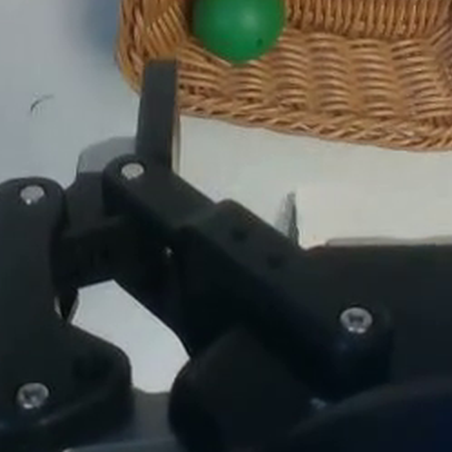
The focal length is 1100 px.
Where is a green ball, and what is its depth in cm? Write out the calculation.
Location: (238, 9)
Opposite edges: (193, 17), (284, 17)
Size in pixels = 284 − 193 = 91 px
Physical size ≈ 4.3 cm
Depth = focal length × physical size / size in pixels = 1100 × 4.3 / 91 = 52.0 cm
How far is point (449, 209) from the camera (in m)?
0.654
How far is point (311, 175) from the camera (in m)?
0.637
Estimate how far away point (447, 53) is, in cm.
56.0
